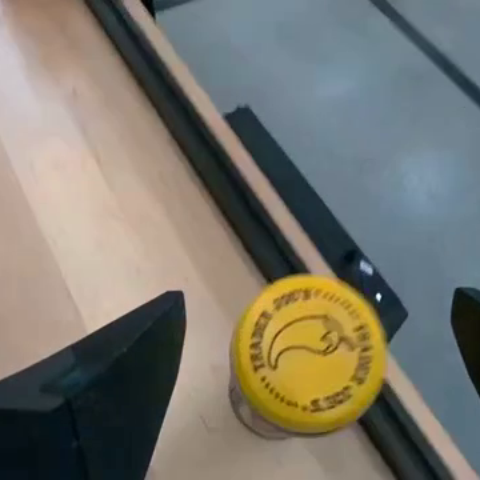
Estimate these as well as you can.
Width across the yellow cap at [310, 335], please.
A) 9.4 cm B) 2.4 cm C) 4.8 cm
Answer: C)
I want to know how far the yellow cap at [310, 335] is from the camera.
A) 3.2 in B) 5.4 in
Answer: B)
